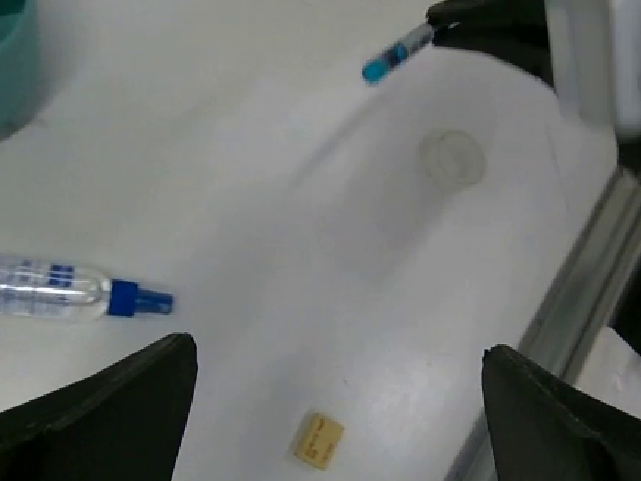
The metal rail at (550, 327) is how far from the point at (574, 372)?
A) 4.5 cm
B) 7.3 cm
A
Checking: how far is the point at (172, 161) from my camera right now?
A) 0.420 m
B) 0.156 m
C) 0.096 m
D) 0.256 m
A
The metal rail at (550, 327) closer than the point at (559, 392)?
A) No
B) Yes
A
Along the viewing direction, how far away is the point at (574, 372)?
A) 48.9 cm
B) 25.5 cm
A
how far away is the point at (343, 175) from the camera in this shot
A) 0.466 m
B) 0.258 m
A
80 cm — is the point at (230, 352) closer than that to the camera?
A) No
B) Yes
B
